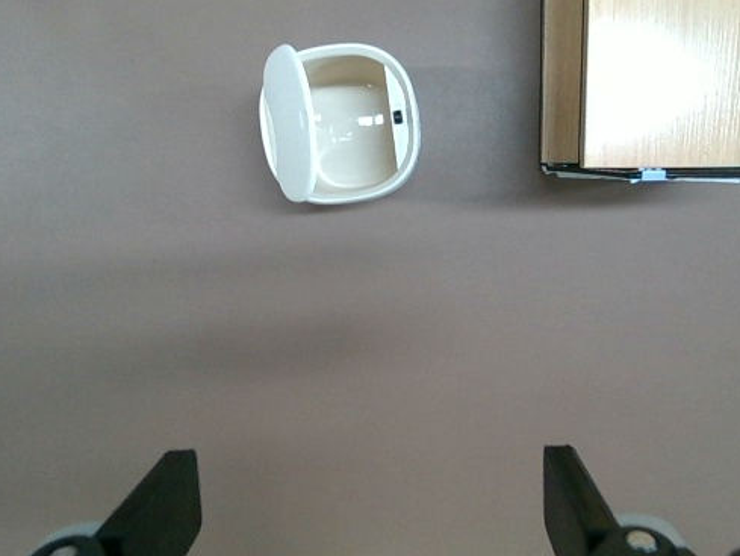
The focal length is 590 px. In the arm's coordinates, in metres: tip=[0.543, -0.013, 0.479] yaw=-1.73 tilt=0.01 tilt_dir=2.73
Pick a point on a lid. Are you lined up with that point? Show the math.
Lid: at (288, 96)
Spot straight below the gripper: (408, 229)
Gap right in the image ~ -0.086 m
Gap up in the image ~ 0.125 m
Image right, in the arm's axes = (cos(yaw), sin(yaw)) = (cos(-1.73), sin(-1.73)) = (-0.159, -0.987)
Image up, in the arm's axes = (-sin(yaw), cos(yaw)) = (0.987, -0.159)
Move = gap right * image right + gap up * image up = -0.086 * (-0.159, -0.987) + 0.125 * (0.987, -0.159) = (0.137, 0.065) m
Target = tip + move = (0.543, -0.013) + (0.137, 0.065) = (0.680, 0.052) m
Length of the move = sqrt(0.137**2 + 0.065**2) = 0.152 m
Lined up (within 0.02 m)? 0.152 >= 0.02, so no
